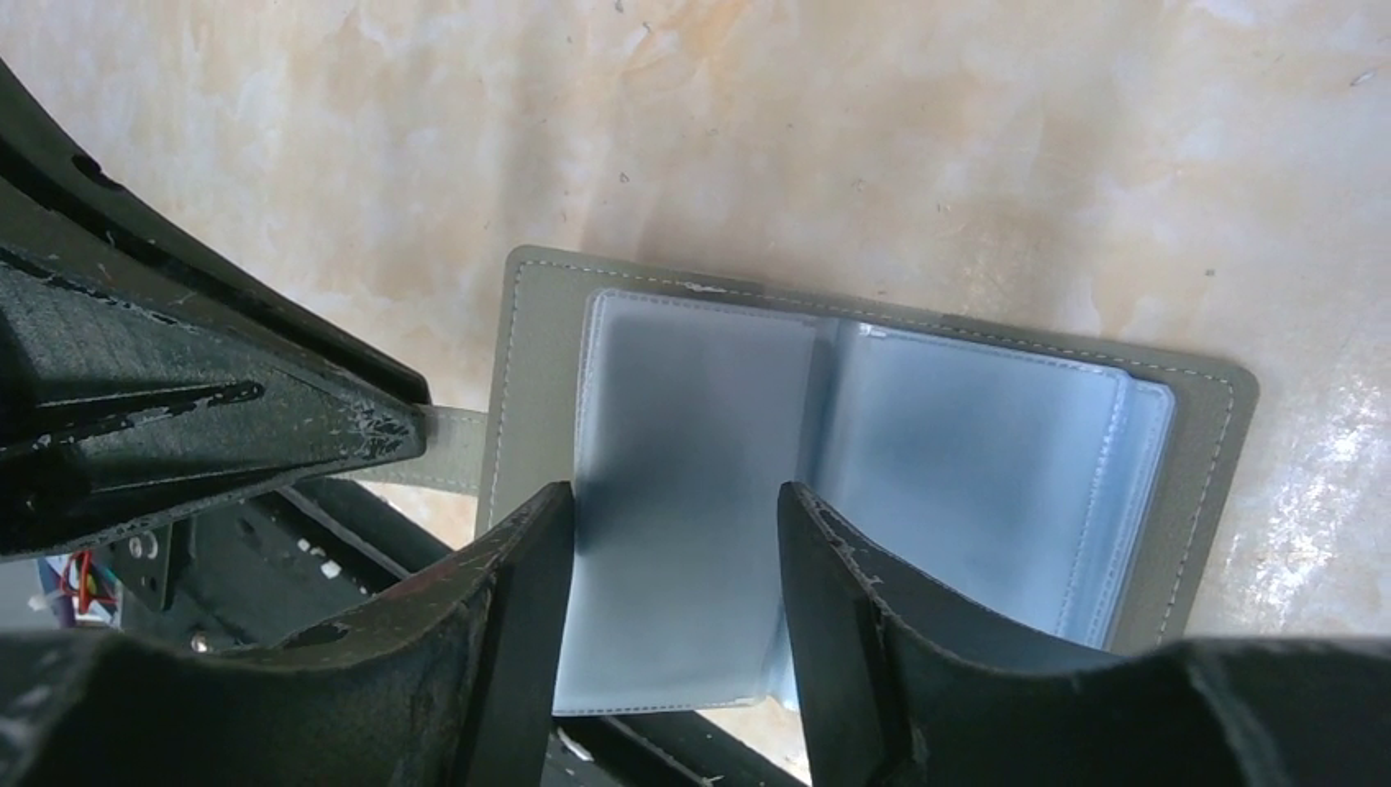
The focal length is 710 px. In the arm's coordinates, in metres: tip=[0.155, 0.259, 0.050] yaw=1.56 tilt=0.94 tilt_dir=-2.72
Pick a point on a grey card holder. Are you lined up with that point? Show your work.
Grey card holder: pixel (1021, 451)
Going straight down, the gripper lands at: (677, 496)
Offset right in the picture ≈ 0.063 m
Offset up in the picture ≈ 0.010 m
Picture right, in the arm's axes = (cos(yaw), sin(yaw)) = (cos(1.56), sin(1.56)) = (0.011, 1.000)
Picture up, in the arm's axes = (-sin(yaw), cos(yaw)) = (-1.000, 0.011)
Move = offset right · picture right + offset up · picture up = 0.063 · (0.011, 1.000) + 0.010 · (-1.000, 0.011) = (-0.009, 0.063) m
New position = tip + move = (0.155, 0.259) + (-0.009, 0.063) = (0.146, 0.322) m
Distance to move = √((-0.009)² + 0.063²) = 0.064 m
Lined up (within 0.02 m)? 0.064 ≥ 0.02, so no
